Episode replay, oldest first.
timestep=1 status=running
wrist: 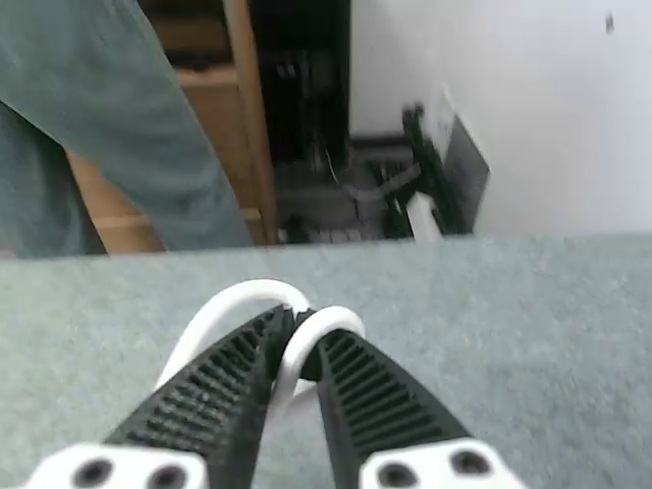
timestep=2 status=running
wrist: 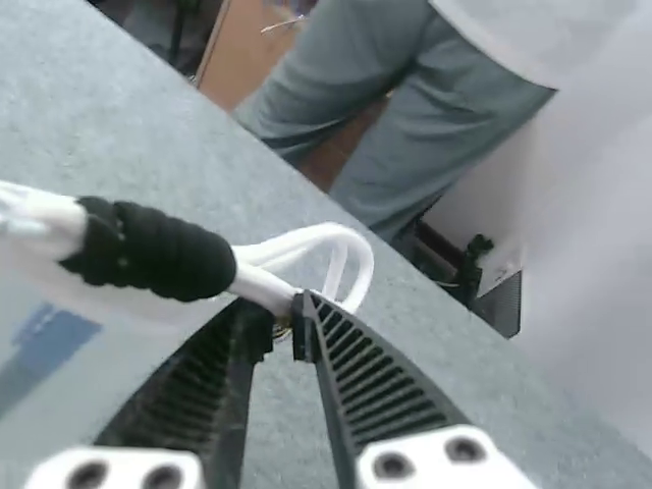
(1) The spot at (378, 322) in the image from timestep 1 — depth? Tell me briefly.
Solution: Approximately 43.3 cm.
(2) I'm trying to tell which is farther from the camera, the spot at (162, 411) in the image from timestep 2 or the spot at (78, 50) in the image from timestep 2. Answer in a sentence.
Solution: The farther one is the spot at (78, 50) in the image from timestep 2.
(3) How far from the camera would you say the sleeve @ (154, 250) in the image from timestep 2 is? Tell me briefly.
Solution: Roughly 9.2 cm.
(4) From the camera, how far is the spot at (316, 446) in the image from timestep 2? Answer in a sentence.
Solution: The camera is 32.0 cm from the spot at (316, 446) in the image from timestep 2.
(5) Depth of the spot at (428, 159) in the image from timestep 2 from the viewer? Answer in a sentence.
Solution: That's 77.3 cm.
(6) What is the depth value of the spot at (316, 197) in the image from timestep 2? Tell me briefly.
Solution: About 47.7 cm.
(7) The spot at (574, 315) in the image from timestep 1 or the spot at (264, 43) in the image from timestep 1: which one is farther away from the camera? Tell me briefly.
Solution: the spot at (264, 43) in the image from timestep 1
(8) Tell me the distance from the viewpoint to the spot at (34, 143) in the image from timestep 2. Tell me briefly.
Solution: 34.5 cm or so.
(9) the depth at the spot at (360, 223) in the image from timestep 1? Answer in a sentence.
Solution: The depth is 132.9 cm.
